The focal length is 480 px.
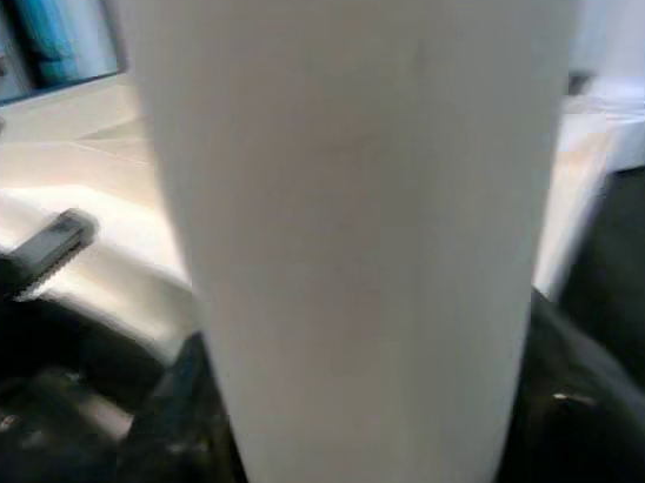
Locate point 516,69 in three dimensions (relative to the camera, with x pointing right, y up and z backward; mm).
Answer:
(20, 18, -49)

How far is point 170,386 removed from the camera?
0.062 meters

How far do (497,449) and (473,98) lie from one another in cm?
4.4

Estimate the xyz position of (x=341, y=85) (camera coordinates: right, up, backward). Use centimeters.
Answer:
(0.2, 1.6, -4.8)

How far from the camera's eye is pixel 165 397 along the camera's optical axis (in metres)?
0.061

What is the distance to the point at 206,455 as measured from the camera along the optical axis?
5.5cm

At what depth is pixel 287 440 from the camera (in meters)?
0.057

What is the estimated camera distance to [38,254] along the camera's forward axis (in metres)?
0.141

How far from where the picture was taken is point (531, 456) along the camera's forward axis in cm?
6.0

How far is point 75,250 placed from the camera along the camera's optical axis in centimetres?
15.7

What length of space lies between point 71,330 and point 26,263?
2.6cm

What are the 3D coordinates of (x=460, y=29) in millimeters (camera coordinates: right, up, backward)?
(14, 21, -47)

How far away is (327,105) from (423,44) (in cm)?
1.1

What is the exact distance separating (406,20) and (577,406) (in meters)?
0.048

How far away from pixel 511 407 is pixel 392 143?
38 mm

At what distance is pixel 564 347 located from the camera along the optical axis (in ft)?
0.206

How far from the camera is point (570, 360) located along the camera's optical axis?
0.200 feet

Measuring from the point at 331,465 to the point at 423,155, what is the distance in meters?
0.038
